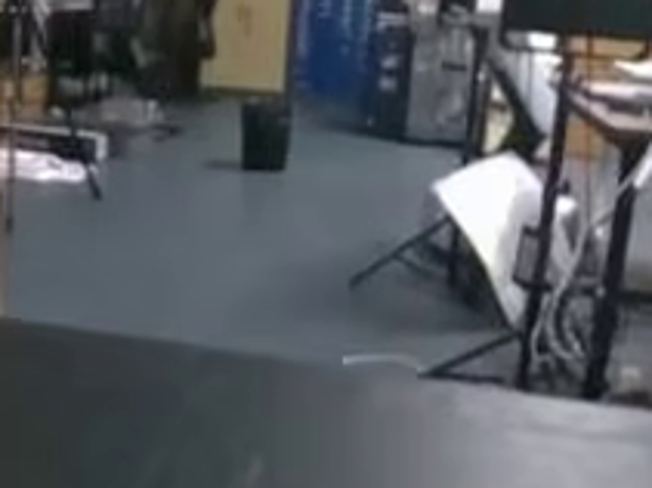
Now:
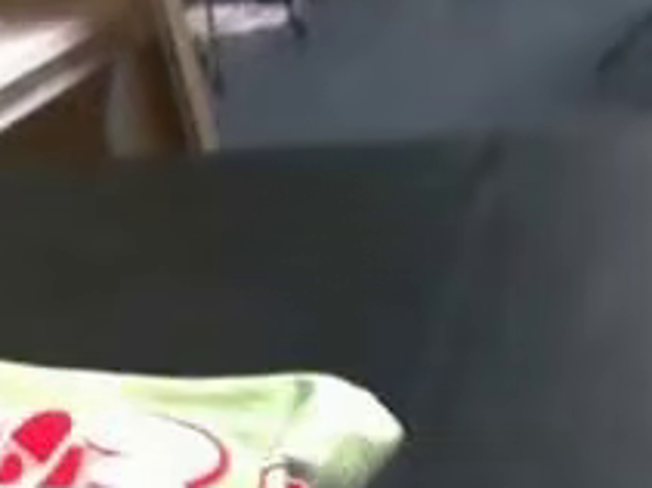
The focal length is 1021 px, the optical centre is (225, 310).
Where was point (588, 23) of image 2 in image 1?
[348, 244]
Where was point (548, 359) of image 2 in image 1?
out of view
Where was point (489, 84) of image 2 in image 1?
[254, 280]
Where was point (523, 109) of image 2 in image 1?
[279, 309]
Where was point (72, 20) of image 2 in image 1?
out of view
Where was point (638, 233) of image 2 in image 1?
[276, 443]
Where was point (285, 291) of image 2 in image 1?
[28, 442]
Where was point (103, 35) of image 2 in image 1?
out of view
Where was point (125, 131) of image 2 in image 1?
out of view
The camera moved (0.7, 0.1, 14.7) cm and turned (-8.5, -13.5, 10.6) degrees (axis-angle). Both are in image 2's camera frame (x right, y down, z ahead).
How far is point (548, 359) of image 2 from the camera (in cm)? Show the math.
In image 1: out of view, so can't triangulate
Depth ≈ 30.1 cm
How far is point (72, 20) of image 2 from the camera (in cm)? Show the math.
In image 1: out of view, so can't triangulate
Depth ≈ 108.1 cm
